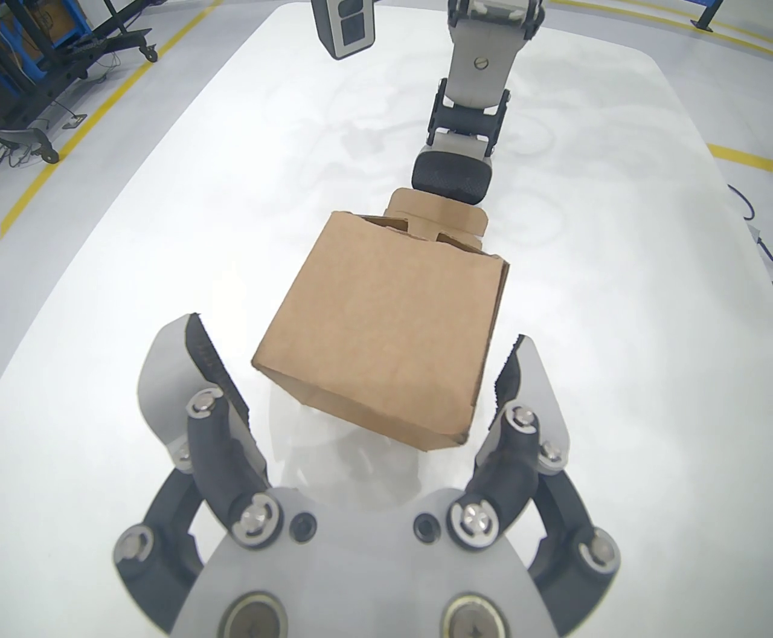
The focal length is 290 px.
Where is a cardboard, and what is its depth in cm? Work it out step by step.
Location: (379, 333)
Edges: (300, 270), (488, 344)
Span in the image = sqrt((488 - 300)^2 + (344 - 270)^2) = 202 px
Physical span ≈ 8.1 cm
Distance = focal length * physical span / span in the image = 290 * 8.1 / 202 = 11.6 cm
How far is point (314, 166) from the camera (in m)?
0.264
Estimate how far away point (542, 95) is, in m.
0.314
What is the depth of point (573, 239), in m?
0.228
